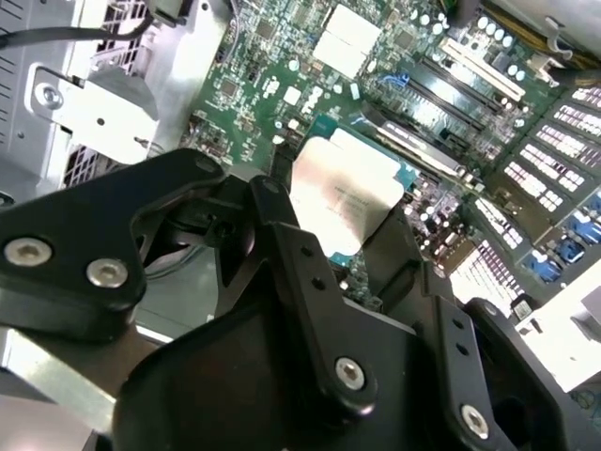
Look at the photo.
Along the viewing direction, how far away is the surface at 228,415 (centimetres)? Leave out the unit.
5.8
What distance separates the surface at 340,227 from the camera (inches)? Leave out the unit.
5.8
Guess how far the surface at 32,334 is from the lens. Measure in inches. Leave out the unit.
2.4
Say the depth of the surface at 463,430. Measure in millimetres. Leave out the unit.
66
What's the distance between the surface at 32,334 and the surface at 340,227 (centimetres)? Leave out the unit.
10.7
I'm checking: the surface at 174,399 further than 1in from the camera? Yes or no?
yes
